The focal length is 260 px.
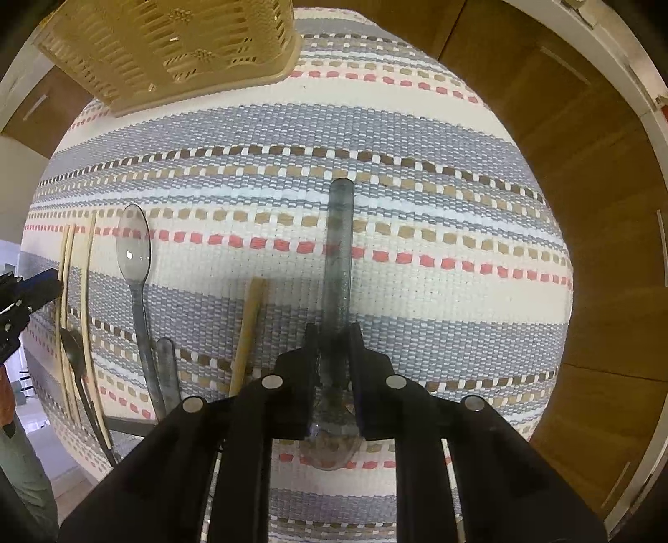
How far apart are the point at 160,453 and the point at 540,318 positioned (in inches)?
8.06

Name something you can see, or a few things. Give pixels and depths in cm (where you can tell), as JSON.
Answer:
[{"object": "grey spoon", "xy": [338, 259], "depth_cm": 13.1}, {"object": "basket", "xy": [167, 46]}]

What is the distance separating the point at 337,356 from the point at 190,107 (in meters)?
0.200

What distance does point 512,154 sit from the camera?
0.136 metres

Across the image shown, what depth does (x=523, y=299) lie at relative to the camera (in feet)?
0.428

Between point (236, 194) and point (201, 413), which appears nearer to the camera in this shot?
point (201, 413)

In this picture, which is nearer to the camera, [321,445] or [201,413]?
[201,413]

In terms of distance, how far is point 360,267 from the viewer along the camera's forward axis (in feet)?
0.435

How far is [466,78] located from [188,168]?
0.430m

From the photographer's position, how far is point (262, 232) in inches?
5.29

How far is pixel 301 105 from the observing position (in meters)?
0.140

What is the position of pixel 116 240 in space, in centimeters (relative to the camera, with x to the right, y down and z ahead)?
(-15.5, -2.2, 13.4)

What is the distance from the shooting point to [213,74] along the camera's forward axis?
0.125 metres

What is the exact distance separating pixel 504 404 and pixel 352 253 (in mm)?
144

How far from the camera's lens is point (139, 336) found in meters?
0.128

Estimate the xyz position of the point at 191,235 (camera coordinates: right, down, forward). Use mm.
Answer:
(-84, -21, 134)

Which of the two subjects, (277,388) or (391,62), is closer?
(277,388)

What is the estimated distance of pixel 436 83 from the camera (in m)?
0.140
